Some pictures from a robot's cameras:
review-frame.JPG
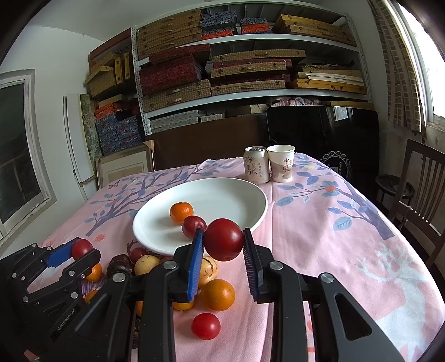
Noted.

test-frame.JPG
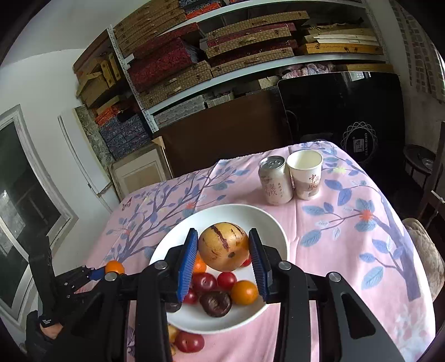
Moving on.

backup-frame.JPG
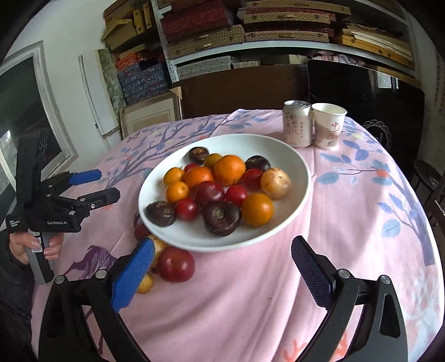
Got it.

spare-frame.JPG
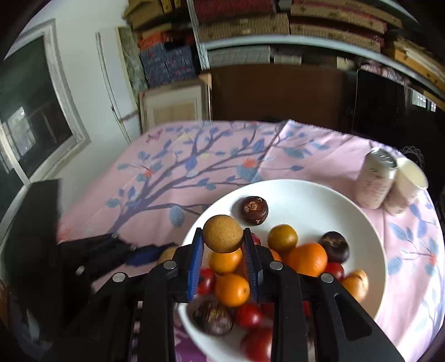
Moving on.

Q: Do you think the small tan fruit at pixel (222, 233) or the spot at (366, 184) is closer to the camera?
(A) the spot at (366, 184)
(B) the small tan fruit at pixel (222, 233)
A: B
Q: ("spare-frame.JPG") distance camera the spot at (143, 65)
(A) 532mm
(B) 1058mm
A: B
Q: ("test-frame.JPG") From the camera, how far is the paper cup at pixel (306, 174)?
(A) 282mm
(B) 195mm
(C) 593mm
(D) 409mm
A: A
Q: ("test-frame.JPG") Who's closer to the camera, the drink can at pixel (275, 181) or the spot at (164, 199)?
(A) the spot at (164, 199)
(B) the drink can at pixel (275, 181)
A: B
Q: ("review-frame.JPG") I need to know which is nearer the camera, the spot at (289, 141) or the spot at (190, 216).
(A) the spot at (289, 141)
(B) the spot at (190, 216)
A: B
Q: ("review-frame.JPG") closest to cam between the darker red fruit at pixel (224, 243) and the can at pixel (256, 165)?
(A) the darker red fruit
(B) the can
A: A
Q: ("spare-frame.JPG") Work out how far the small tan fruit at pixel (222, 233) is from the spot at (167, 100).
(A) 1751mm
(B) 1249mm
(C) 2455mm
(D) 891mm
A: B
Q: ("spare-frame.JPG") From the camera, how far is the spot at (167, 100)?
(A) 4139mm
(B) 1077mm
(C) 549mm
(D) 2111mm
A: B
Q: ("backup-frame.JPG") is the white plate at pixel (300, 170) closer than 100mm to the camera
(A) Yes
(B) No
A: B
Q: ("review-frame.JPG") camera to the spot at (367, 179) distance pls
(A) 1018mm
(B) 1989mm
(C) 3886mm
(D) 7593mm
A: A
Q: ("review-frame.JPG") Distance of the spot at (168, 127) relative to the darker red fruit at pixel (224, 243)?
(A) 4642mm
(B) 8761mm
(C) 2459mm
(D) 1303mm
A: D
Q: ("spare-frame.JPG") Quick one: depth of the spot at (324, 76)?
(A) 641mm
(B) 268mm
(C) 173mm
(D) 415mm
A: A
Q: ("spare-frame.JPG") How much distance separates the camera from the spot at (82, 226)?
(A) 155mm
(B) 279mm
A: B
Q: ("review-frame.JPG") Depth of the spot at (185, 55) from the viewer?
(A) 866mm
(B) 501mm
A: A
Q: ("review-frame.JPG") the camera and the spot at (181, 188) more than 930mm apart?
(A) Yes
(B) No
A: B
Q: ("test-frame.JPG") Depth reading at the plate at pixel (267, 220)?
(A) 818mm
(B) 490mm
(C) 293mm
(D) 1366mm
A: C
